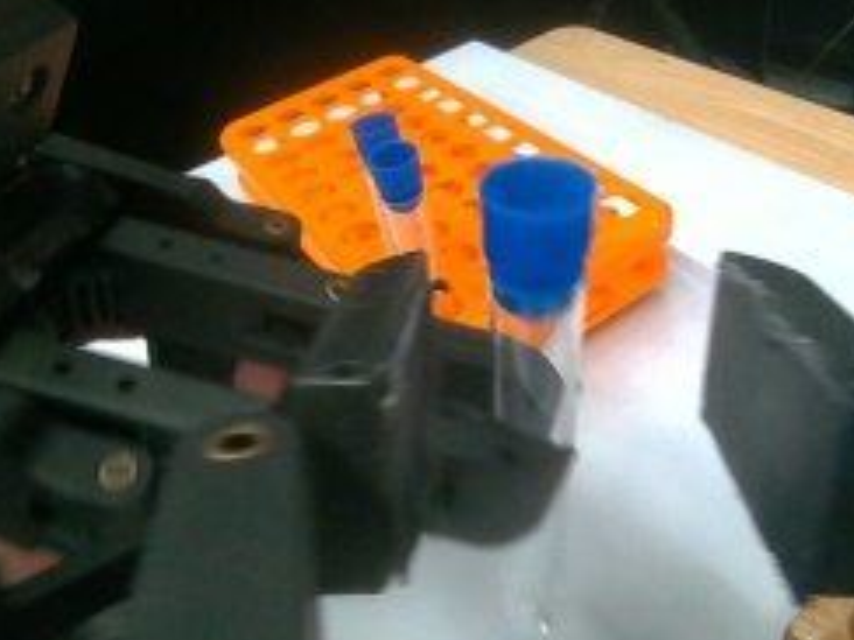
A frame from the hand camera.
Grasp planning: width of the blue cap located at (537,187)? I need it in cm.
~1.4 centimetres
How long is the blue cap located at (537,187), measured along its longest visible side? I need it in cm.
~2.1 centimetres
